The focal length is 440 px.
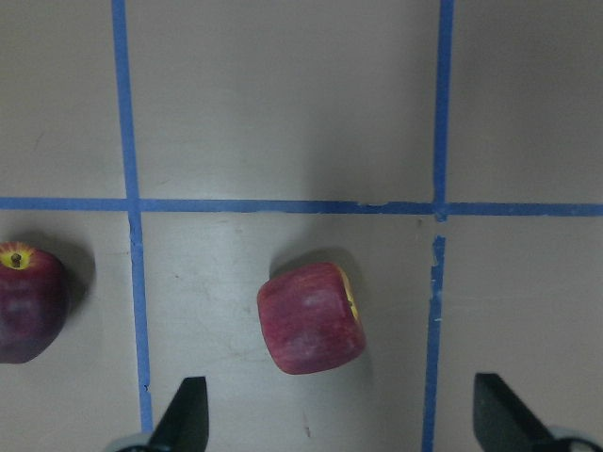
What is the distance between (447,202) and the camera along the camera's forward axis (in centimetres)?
33.9

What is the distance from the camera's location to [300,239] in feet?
1.13

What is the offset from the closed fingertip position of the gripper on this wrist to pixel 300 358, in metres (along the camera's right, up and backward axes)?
(-0.015, -0.029, -0.129)

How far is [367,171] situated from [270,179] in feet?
0.25

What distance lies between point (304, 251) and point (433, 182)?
4.47 inches

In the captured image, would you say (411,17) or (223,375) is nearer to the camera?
(411,17)

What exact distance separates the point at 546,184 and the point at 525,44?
0.344 ft

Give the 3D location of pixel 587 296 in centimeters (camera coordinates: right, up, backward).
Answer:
(22.8, -5.5, -35.0)

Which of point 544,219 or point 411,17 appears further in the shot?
point 544,219

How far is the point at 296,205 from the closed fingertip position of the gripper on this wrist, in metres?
0.20

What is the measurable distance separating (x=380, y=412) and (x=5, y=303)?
0.972 ft

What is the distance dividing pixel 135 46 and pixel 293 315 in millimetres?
228

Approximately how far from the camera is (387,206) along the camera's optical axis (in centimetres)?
34.0

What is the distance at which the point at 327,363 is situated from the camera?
29.2 cm

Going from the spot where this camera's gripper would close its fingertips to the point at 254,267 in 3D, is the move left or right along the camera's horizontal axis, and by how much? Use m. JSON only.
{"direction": "left", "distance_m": 0.052}

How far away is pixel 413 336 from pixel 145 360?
0.22 m

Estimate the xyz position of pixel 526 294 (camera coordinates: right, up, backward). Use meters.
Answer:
(0.178, -0.053, -0.350)

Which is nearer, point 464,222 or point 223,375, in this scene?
point 464,222

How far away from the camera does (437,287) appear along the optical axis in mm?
351

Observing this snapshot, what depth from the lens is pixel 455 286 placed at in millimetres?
350

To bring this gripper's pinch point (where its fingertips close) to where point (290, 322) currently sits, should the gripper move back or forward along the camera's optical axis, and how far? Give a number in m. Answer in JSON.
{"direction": "forward", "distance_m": 0.127}

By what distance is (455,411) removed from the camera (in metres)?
0.37

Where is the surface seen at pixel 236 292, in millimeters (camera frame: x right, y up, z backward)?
(-55, -52, -354)

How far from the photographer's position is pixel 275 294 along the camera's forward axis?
11.78 inches

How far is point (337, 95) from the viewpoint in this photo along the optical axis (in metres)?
0.33
